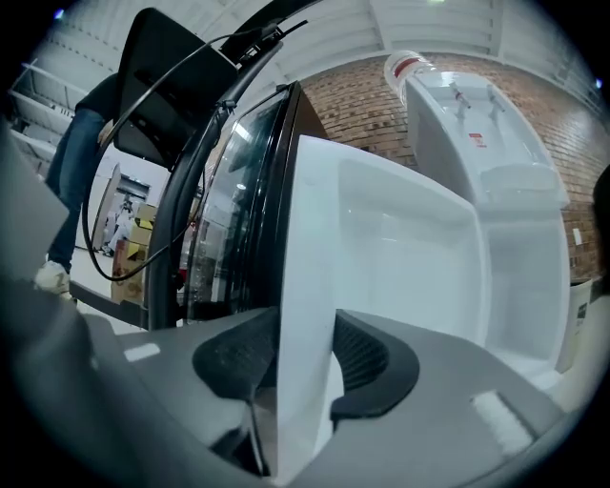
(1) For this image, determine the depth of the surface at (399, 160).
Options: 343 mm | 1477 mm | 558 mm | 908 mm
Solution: 558 mm
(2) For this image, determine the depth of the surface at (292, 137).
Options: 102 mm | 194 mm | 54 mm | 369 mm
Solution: 369 mm
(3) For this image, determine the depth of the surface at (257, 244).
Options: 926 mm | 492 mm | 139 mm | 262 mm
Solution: 262 mm
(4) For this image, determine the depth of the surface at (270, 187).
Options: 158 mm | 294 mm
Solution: 294 mm
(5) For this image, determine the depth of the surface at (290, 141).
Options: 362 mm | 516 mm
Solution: 362 mm
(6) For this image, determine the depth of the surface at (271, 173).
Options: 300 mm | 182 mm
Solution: 300 mm
